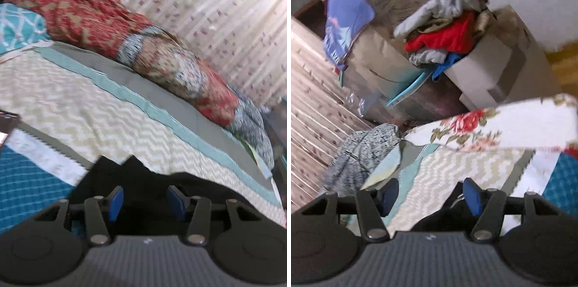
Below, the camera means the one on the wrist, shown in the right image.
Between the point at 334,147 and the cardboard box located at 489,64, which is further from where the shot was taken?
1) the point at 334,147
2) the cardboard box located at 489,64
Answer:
1)
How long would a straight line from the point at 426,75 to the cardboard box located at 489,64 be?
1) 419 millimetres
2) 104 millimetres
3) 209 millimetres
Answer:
3)
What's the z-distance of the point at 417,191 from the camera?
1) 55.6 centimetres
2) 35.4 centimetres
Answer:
2)
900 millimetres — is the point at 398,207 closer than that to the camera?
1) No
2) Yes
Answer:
2)
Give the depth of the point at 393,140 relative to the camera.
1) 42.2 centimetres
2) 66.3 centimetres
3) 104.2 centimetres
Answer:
2)
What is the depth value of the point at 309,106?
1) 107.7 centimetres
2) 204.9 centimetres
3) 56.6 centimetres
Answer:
1)
